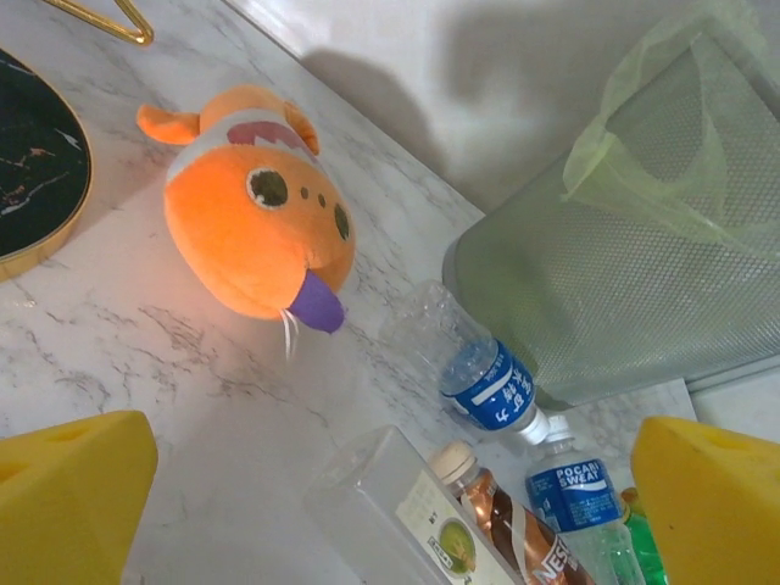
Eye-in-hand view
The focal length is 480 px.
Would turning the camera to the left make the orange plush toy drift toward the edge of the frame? no
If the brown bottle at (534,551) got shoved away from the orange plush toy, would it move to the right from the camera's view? yes
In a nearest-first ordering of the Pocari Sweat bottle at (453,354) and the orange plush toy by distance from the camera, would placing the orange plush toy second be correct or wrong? wrong
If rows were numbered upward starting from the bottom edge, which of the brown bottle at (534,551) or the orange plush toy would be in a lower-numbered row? the brown bottle
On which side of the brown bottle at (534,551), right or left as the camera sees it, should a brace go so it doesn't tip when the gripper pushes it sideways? right
